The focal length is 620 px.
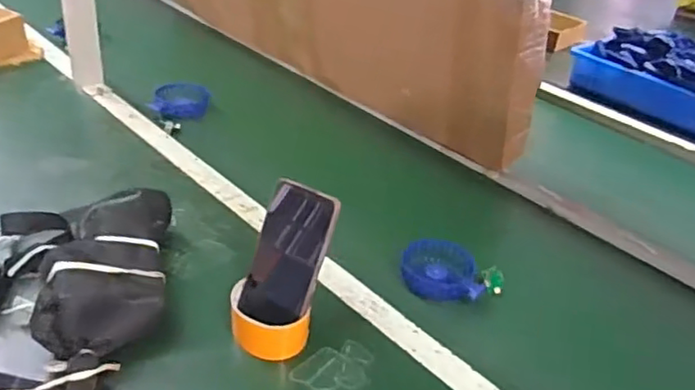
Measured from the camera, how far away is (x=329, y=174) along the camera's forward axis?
54.23 inches

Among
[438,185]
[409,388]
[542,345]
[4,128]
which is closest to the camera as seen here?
[409,388]

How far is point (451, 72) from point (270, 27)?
0.478m

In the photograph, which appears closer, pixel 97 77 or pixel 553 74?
pixel 97 77

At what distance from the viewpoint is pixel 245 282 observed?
65.4cm

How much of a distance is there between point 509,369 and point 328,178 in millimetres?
545

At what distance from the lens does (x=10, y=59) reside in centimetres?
111.3

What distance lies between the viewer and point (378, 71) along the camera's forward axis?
3.538 ft

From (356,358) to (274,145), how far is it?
82.6cm

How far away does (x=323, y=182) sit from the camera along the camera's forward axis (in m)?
1.380

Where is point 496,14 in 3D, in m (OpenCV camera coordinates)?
(0.197, -0.239, 0.826)

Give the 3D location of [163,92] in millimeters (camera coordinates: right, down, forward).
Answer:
(-313, -174, 1062)

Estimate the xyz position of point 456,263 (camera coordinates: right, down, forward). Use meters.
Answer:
(0.133, 0.084, 0.763)

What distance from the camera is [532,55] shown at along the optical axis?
0.836m

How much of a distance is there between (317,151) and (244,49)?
0.288 metres

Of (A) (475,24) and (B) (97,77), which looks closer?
(A) (475,24)

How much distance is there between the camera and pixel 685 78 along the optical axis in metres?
1.117

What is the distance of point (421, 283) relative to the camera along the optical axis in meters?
0.729

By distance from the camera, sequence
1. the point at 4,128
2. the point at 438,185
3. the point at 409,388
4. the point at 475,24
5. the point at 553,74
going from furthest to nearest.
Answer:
the point at 553,74 → the point at 438,185 → the point at 4,128 → the point at 475,24 → the point at 409,388

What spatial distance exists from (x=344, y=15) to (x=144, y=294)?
2.047ft

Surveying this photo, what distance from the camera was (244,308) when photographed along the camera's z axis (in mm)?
648

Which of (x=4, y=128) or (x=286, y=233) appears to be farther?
(x=4, y=128)

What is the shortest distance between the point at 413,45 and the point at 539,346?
22.70 inches
